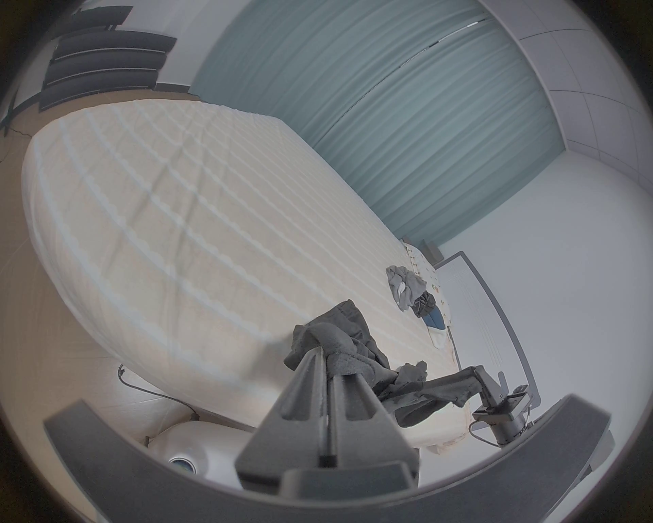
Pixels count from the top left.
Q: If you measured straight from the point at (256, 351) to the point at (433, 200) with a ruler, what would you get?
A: ~1918 millimeters
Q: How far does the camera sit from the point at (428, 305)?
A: ~807 millimeters
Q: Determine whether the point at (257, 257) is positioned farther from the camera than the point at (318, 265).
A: no
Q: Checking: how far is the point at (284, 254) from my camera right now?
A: ~374 millimeters
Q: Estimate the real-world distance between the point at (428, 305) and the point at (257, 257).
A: ~848 millimeters
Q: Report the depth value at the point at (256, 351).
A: ~226 millimeters
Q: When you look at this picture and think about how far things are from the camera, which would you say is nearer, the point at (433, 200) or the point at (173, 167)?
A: the point at (173, 167)
